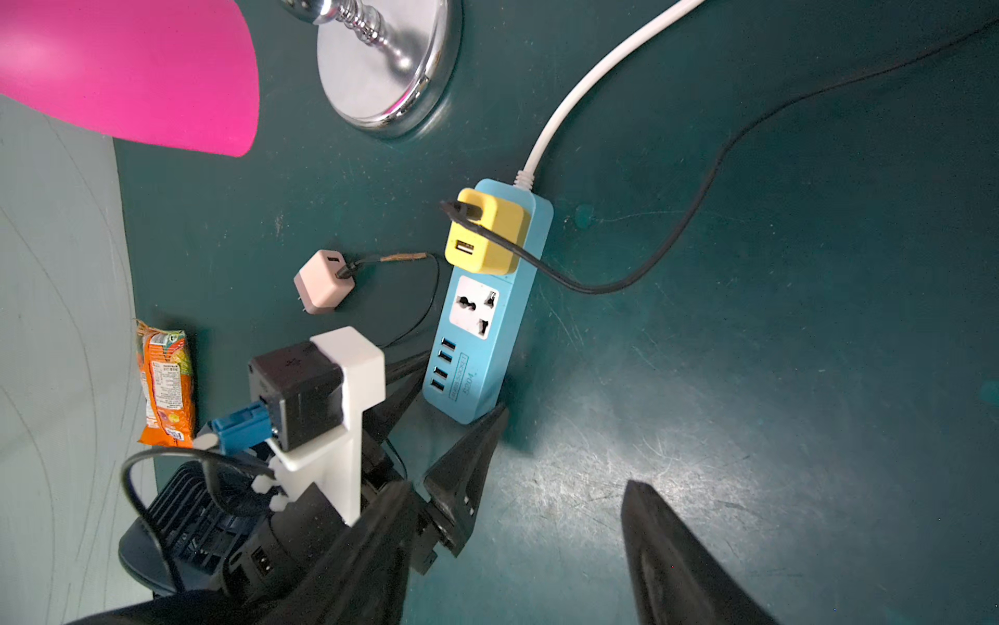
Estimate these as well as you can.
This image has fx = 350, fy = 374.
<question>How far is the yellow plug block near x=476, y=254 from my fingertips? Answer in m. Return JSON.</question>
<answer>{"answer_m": 0.135}</answer>
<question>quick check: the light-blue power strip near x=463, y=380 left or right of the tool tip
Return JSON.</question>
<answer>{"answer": "left"}</answer>
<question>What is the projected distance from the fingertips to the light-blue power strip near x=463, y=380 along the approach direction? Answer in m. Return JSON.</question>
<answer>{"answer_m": 0.138}</answer>
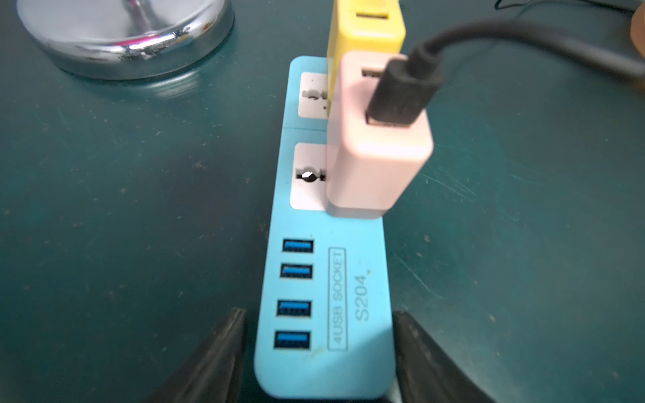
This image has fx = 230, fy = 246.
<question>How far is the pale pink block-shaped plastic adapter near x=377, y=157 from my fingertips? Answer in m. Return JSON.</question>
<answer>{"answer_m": 0.071}</answer>
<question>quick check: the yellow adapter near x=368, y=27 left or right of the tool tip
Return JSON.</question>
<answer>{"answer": "right"}</answer>
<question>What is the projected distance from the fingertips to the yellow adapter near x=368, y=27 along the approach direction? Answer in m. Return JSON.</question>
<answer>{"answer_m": 0.039}</answer>
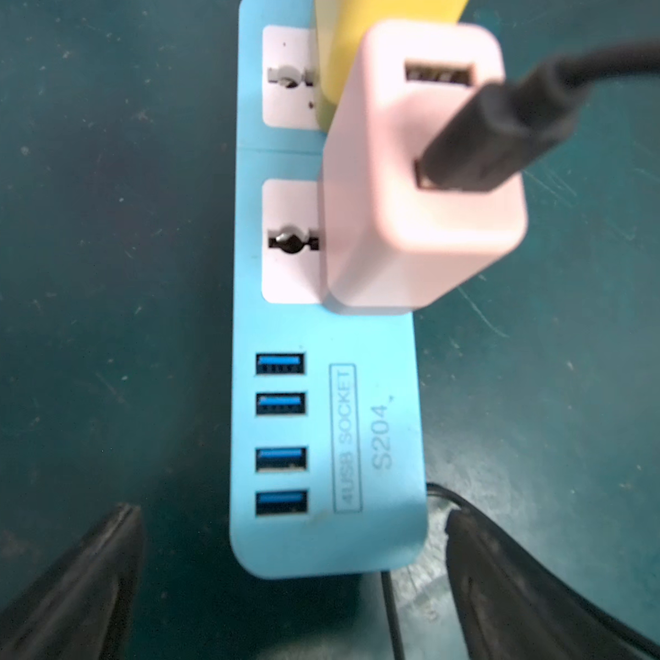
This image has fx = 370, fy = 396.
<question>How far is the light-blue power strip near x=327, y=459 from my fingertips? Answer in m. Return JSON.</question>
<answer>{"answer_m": 0.023}</answer>
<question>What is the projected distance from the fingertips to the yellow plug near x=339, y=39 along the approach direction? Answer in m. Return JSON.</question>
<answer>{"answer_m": 0.041}</answer>
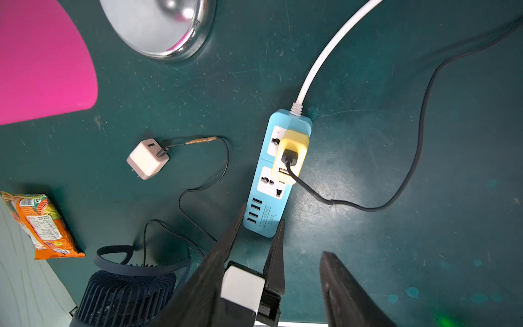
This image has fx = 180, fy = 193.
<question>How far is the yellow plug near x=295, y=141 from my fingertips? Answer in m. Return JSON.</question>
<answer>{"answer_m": 0.102}</answer>
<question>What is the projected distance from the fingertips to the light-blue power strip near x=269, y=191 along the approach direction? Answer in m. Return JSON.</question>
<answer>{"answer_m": 0.125}</answer>
